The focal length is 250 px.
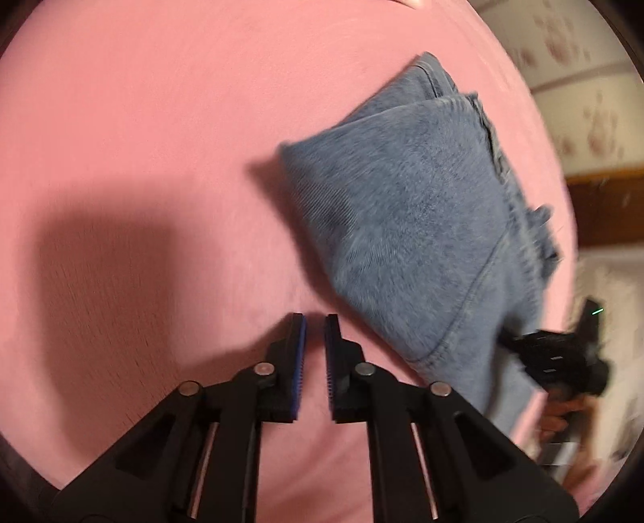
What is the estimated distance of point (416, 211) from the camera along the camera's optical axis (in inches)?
6.09

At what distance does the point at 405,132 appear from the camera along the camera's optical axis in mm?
156

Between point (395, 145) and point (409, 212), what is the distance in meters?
0.047

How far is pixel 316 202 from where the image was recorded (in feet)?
0.421

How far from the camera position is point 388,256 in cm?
14.3

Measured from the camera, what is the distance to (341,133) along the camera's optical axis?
0.135 m

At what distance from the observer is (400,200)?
0.149 metres

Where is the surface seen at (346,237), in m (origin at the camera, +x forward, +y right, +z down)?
(0.131, 0.014, -0.010)

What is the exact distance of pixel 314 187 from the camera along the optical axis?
127mm

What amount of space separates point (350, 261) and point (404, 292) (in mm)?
43

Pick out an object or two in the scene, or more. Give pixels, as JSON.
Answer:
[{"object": "pink bed cover", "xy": [161, 120]}]

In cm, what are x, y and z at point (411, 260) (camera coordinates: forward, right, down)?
(15.0, 5.9, 0.2)

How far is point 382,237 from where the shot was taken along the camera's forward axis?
0.141 m
